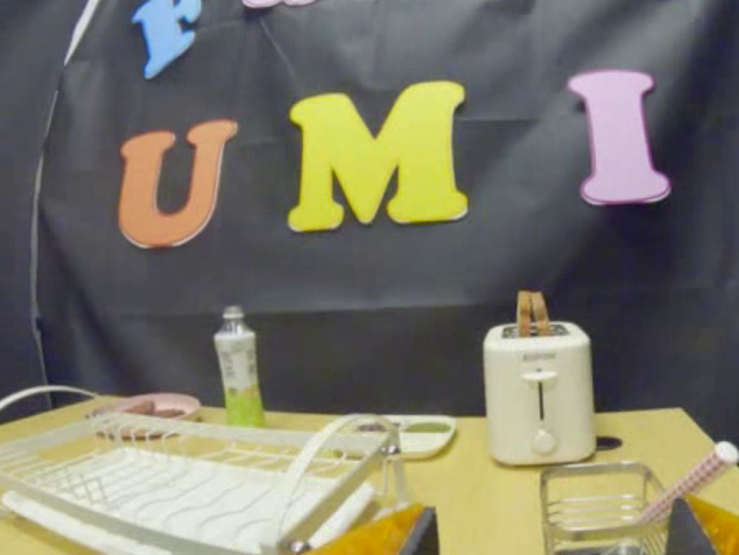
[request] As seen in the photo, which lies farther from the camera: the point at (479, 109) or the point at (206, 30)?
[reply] Looks like the point at (206, 30).
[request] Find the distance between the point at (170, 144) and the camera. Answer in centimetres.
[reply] Around 106.9 centimeters.
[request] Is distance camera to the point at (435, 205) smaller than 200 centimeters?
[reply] Yes
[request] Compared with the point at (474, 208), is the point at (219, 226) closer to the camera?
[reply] No
